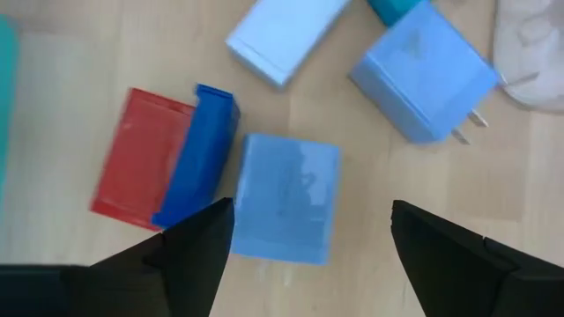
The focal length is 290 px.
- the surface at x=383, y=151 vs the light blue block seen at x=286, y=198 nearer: light blue block seen at x=286, y=198
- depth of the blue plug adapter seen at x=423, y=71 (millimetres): 131
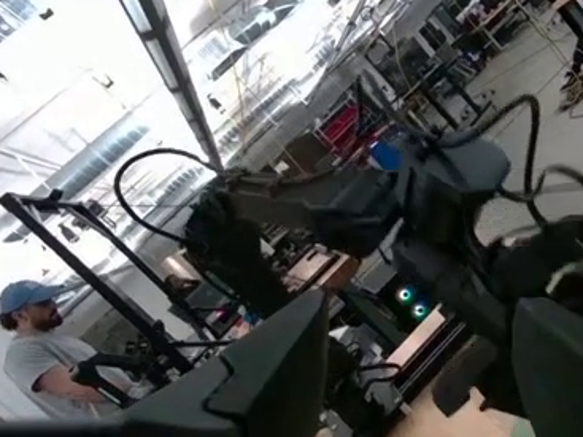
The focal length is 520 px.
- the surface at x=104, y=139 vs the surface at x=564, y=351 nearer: surface at x=564, y=351
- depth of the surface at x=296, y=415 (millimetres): 80
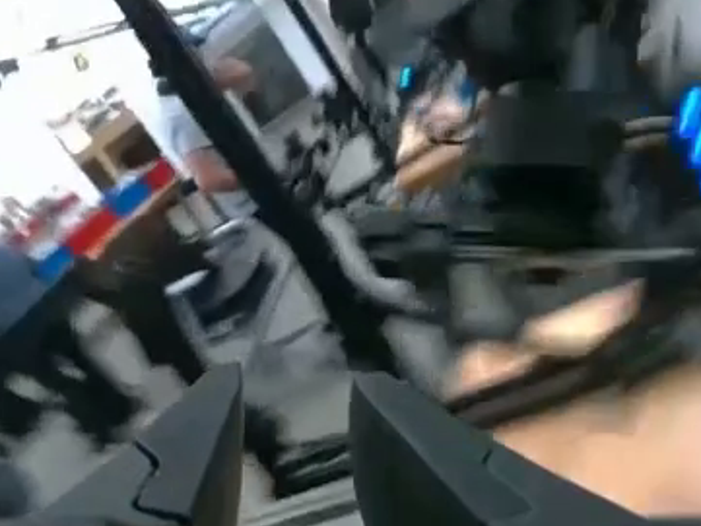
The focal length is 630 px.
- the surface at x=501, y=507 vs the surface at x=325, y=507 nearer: surface at x=501, y=507
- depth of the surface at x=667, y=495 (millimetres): 611
